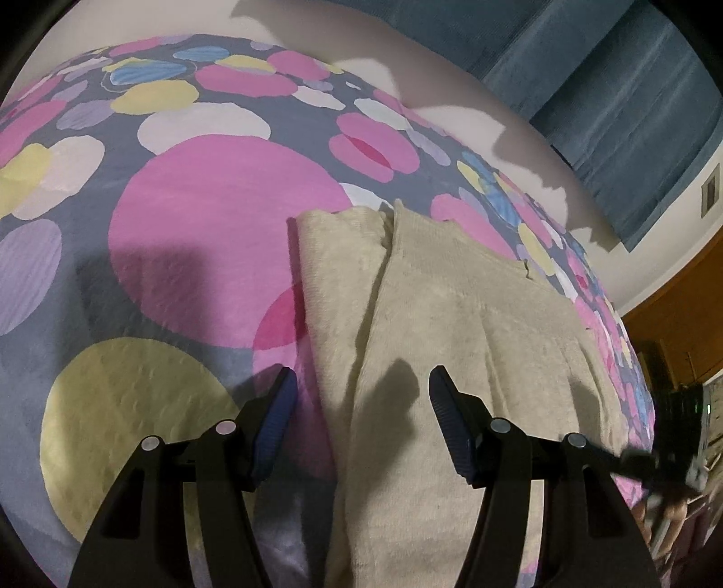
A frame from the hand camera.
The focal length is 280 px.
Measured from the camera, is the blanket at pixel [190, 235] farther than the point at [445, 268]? no
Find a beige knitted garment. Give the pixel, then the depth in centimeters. [475, 344], 16.8cm
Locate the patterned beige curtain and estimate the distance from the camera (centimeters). not in view
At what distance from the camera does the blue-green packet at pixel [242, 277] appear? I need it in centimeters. not in frame
